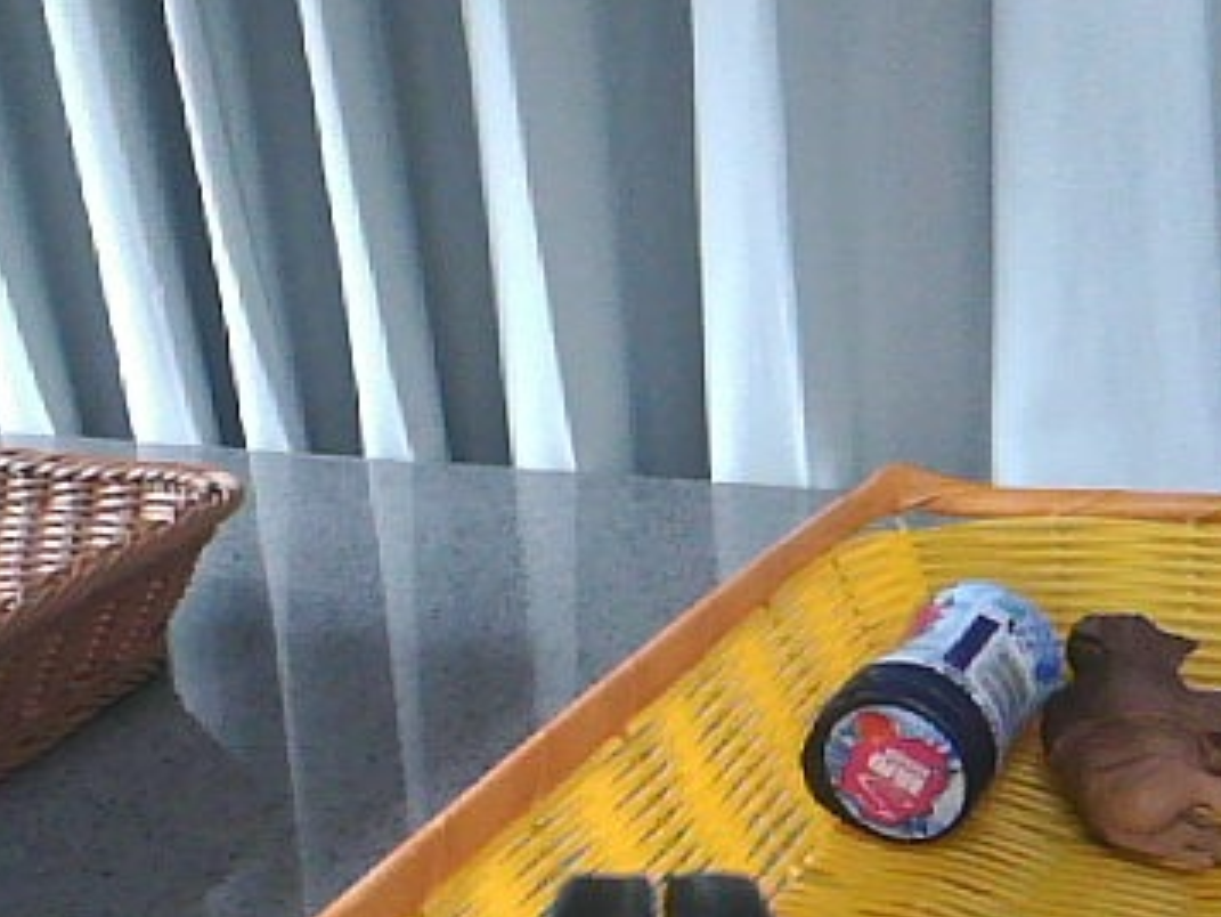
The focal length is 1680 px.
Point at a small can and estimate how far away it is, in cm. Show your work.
Pixel: (908, 747)
Edge pixels: (873, 662), (1001, 759)
Size in the image = √((1001 - 873)² + (759 - 662)²) = 161 px
Actual size ≈ 4.2 cm
Depth = focal length · actual size / size in the image = 1680 · 4.2 / 161 = 43.8 cm
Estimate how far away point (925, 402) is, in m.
0.783
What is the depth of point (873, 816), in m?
0.459
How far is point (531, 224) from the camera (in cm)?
80.0
